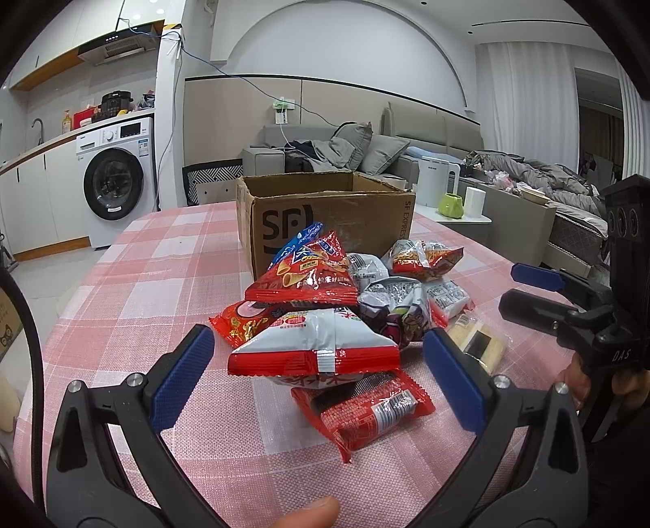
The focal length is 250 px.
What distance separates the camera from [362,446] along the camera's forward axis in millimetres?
146

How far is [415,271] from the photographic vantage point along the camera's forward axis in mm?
299

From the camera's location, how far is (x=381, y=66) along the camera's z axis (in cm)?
277.4

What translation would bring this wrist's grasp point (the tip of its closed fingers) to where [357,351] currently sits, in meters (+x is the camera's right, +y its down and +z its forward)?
(0.024, 0.025, 0.013)

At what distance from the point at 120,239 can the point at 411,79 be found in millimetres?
4129

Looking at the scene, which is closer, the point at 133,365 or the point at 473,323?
the point at 133,365

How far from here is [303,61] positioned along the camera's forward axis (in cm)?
248.1

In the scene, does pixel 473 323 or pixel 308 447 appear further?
pixel 473 323

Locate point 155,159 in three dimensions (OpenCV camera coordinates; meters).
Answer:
(-1.404, -0.815, 1.706)

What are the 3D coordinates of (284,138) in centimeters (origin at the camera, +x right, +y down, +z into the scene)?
(-37.8, -128.3, 256.2)

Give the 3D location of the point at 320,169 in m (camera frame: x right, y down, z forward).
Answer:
(0.019, -0.757, 2.147)

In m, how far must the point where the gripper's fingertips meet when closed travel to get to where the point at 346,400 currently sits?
0.077

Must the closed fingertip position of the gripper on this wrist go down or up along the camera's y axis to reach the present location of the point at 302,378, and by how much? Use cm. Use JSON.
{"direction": "down", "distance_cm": 4.8}

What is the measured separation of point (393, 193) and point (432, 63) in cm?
441.2

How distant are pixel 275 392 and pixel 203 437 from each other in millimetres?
77

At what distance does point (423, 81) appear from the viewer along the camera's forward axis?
9.974ft

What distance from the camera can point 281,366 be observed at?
0.138 m

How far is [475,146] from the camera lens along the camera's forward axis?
3.666m

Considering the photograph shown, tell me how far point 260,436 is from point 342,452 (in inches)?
2.60

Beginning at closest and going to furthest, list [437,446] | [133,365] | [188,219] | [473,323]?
1. [437,446]
2. [133,365]
3. [473,323]
4. [188,219]

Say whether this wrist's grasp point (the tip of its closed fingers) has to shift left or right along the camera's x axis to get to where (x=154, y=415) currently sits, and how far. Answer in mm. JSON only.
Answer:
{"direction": "left", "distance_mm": 50}

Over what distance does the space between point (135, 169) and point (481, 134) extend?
5.213 metres

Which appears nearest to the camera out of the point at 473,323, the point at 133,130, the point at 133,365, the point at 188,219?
the point at 133,365

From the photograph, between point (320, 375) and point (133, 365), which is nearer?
point (320, 375)

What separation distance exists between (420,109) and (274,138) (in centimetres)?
231.0

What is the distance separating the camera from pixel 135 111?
59.98 inches

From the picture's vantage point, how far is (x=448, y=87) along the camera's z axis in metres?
3.197
